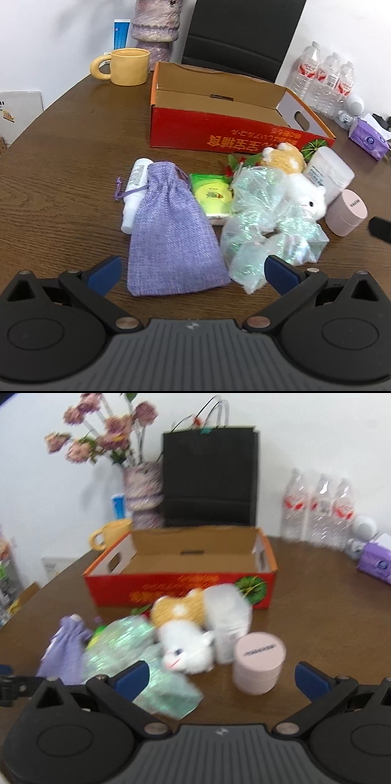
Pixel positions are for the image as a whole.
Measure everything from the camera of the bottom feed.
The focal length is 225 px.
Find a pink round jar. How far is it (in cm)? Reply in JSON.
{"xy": [259, 665], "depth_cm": 22.6}
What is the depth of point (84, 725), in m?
0.05
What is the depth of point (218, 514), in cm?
55.0
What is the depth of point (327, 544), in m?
0.61
